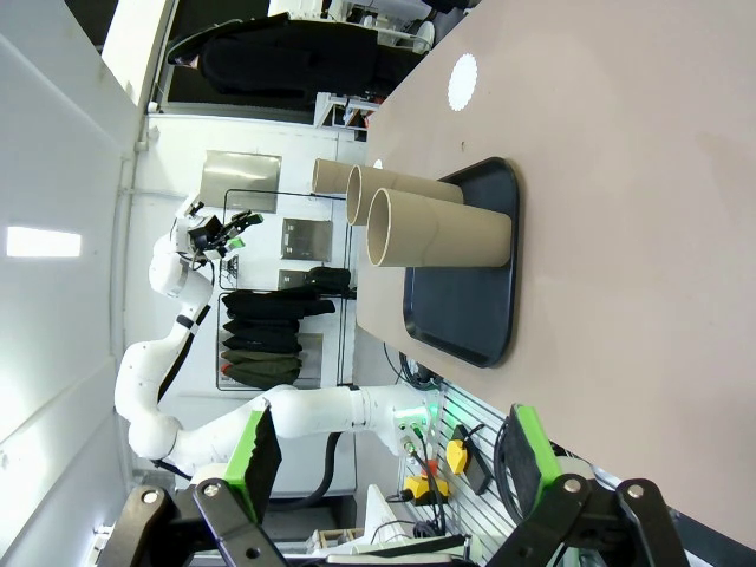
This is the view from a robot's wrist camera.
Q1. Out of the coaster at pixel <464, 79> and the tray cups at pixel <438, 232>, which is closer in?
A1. the tray cups

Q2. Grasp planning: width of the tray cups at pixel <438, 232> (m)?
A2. approx. 0.075 m

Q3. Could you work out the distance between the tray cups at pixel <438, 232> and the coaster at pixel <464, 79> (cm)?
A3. approx. 31.9 cm

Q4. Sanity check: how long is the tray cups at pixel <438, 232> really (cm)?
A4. approx. 17.3 cm

